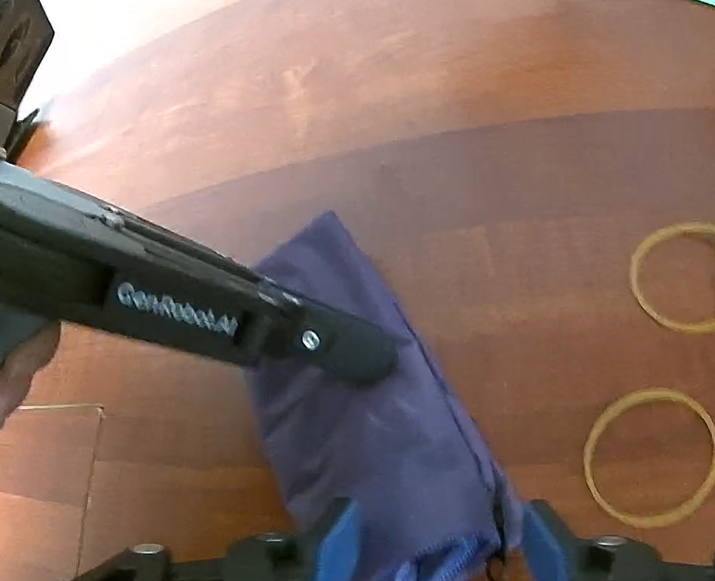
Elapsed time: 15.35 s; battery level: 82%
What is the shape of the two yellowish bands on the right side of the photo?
Round rings

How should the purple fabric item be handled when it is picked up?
Grip the fabric gently but firmly so that it neither slips nor unfolds.

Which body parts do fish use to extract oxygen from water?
Fish generally use their gills to extract oxygen from water.

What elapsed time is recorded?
15.35 s

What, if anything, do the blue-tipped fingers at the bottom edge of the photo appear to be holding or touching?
Possibly the purple fabric item

Need to know how much deeper point (x=435, y=295) is than point (x=568, y=354). [m]
0.034

What's the depth of point (x=554, y=140) in this frame (m)?
0.234

how far away is point (x=144, y=146) from the camera in this shot
[m]
0.386

What's nearer the camera in this picture, point (x=149, y=122) or the wooden table at (x=536, y=129)?
wooden table at (x=536, y=129)

